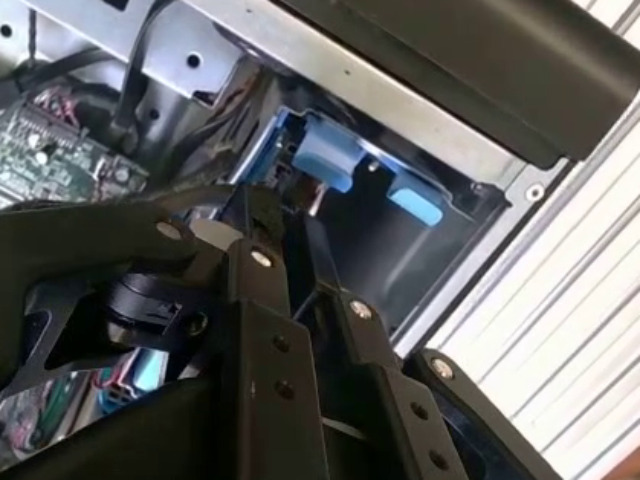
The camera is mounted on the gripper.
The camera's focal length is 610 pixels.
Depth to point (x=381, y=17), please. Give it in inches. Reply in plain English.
From where the picture was taken, point (x=381, y=17) is about 5.8 in away.
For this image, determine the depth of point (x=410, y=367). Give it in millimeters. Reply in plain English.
Seen from the camera, point (x=410, y=367) lies at a depth of 117 mm.
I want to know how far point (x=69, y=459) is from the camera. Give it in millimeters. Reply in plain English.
Point (x=69, y=459) sits 63 mm from the camera.
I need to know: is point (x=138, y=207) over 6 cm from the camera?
yes
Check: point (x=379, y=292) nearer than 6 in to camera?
no
